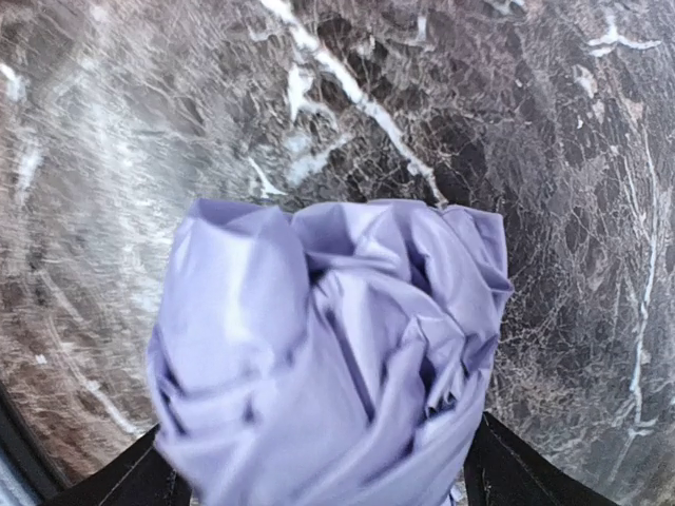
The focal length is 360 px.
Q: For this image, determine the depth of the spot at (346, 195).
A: It's roughly 5.0in from the lens.
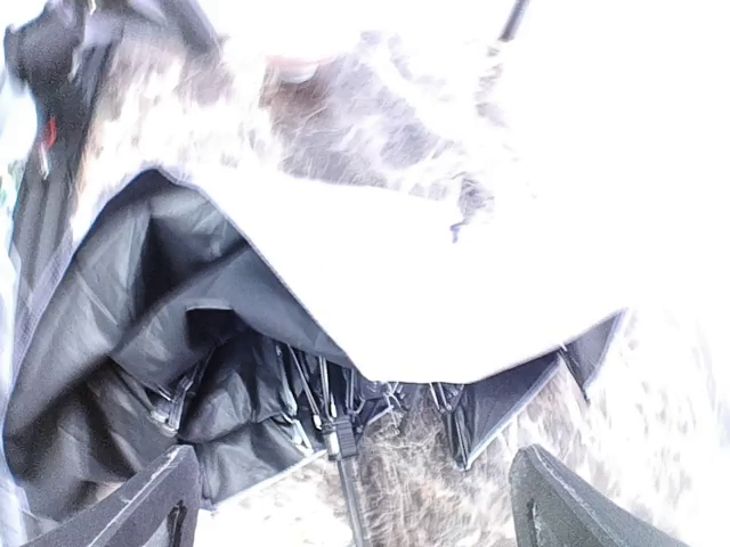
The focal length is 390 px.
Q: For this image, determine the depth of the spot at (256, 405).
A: It's roughly 10.0in from the lens.
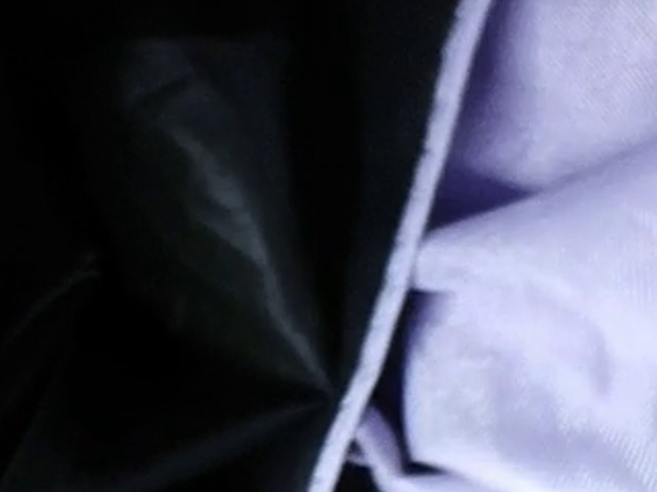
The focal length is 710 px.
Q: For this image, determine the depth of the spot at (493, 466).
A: It's roughly 3.1in from the lens.
